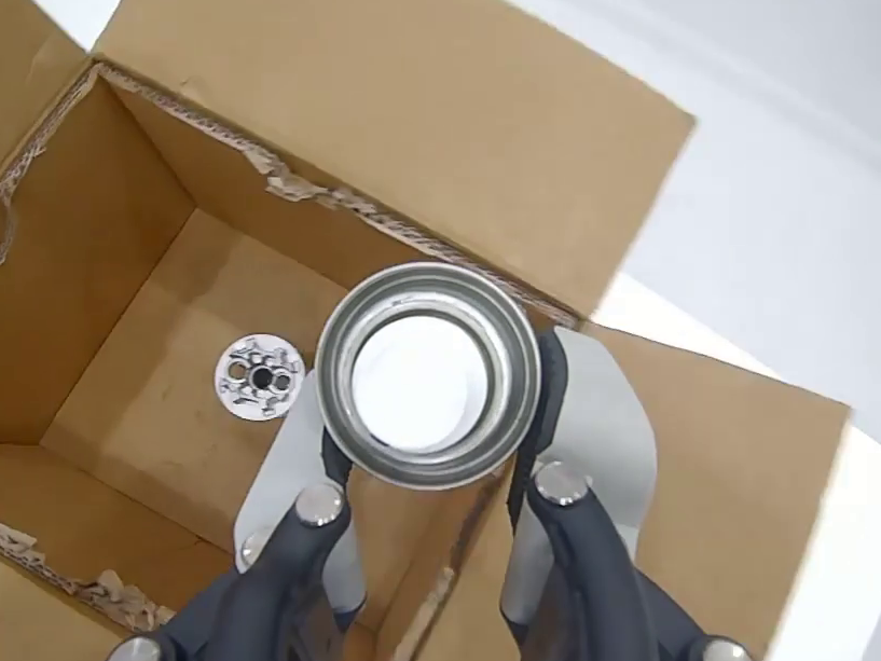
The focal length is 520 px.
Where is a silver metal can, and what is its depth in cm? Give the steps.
Pixel: (429, 367)
Edge pixels: (398, 484), (455, 266)
Span in the image = sqrt((455 - 398)^2 + (484 - 266)^2) = 225 px
Real span ≈ 4.4 cm
Distance = focal length * real span / span in the image = 520 * 4.4 / 225 = 10.2 cm
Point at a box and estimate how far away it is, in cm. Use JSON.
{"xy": [31, 241], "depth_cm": 29.0}
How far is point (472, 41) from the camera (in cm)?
26.4
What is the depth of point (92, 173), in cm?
30.6
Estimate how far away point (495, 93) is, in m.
0.265
